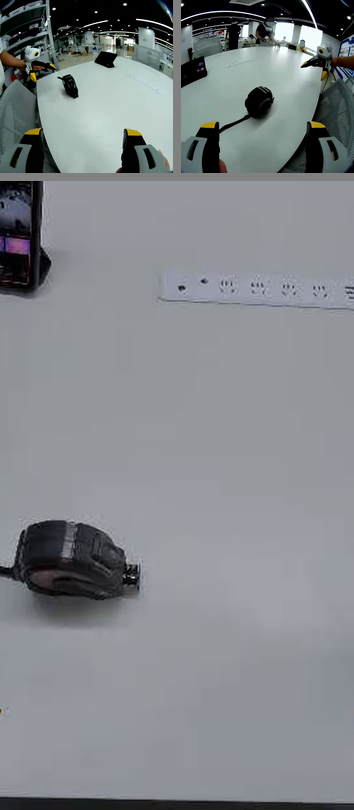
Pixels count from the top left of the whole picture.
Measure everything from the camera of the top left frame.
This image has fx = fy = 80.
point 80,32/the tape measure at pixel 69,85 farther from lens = point 80,32
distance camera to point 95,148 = 152mm
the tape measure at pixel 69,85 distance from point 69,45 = 5921mm
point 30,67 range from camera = 269mm
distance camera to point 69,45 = 5171mm
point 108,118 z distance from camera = 230mm
